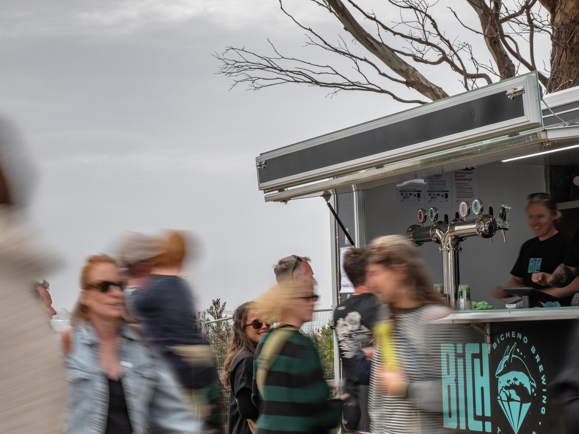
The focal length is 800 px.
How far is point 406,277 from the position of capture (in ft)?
11.8

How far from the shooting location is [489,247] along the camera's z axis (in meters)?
7.78

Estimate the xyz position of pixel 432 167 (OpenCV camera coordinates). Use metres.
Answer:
(0.99, -0.34, 5.53)

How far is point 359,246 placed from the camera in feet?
24.4

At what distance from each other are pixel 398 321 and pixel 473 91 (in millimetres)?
2027

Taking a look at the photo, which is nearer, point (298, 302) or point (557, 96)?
point (298, 302)

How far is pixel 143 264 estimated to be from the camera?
381 centimetres

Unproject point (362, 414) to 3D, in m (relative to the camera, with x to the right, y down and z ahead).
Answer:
(0.61, 1.64, 6.70)

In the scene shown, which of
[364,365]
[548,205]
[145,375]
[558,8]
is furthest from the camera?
[558,8]

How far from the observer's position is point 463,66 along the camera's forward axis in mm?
14434

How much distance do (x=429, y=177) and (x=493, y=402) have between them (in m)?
2.60

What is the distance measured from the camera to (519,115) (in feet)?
15.2

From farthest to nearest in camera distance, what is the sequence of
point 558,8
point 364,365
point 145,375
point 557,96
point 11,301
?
point 558,8 → point 557,96 → point 364,365 → point 145,375 → point 11,301

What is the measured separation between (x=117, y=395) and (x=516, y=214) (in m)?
5.49

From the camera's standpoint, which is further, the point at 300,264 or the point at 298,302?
the point at 300,264

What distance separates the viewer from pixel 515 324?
18.3 feet

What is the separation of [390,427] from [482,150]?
2081 mm

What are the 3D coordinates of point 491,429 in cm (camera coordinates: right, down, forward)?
(145, 152, 572)

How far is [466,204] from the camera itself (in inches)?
279

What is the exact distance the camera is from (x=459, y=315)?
5753mm

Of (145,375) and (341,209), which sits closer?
(145,375)

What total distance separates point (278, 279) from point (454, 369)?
1636 millimetres

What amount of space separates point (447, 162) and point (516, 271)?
89.0 inches
